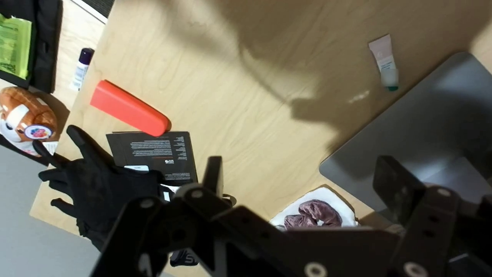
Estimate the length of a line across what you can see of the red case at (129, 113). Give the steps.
Physical size ≈ 4.1 cm
Endpoints: (125, 122), (138, 98)
Size in pixels = √((138 - 125)² + (122 - 98)²) = 27 px
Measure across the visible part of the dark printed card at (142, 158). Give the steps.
Physical size ≈ 12.7 cm
Endpoints: (114, 158), (194, 158)
Size in pixels = 194 - 114 = 80 px
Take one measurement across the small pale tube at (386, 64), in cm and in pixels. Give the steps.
Physical size ≈ 7.2 cm
Endpoints: (378, 38), (395, 90)
Size in pixels = √((395 - 378)² + (90 - 38)²) = 55 px
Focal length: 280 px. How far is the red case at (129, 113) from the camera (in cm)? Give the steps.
Distance = focal length · physical size / size in pixels = 280 · 4.1 / 27 = 42.5 cm
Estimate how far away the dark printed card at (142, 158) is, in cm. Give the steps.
Distance = focal length · physical size / size in pixels = 280 · 12.7 / 80 = 44.5 cm
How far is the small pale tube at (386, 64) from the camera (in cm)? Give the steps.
Distance = focal length · physical size / size in pixels = 280 · 7.2 / 55 = 36.7 cm
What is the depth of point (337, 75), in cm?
36.4
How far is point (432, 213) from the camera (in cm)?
9.5
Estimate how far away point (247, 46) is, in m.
0.350
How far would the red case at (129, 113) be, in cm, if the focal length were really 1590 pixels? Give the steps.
Distance = focal length · physical size / size in pixels = 1590 · 4.1 / 27 = 241.4 cm
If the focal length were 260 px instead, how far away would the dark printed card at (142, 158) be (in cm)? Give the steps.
Distance = focal length · physical size / size in pixels = 260 · 12.7 / 80 = 41.3 cm
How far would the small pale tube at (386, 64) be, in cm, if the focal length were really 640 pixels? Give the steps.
Distance = focal length · physical size / size in pixels = 640 · 7.2 / 55 = 83.8 cm
